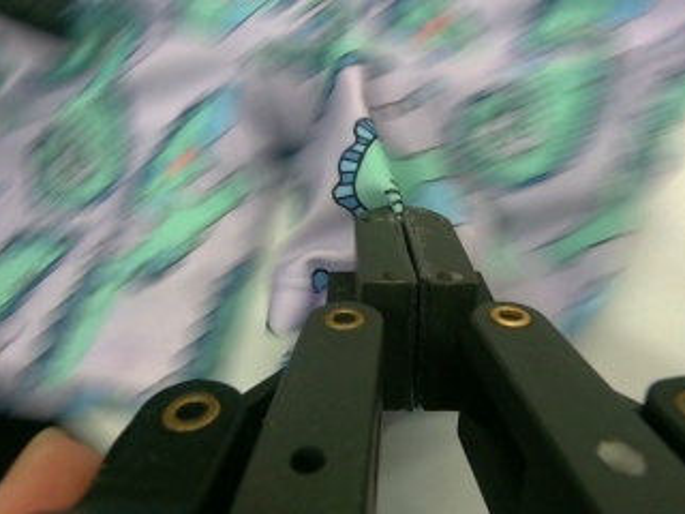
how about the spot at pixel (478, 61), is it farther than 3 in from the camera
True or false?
true
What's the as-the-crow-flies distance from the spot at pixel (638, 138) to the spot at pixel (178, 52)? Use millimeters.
Looks like 191 mm.
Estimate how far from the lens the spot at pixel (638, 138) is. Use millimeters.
Maybe 158 mm.
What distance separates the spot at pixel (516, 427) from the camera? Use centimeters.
Estimated at 5.7 cm.
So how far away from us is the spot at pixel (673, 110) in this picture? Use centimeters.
It's roughly 16.2 cm from the lens.
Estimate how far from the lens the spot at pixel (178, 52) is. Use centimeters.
21.0 cm or so.
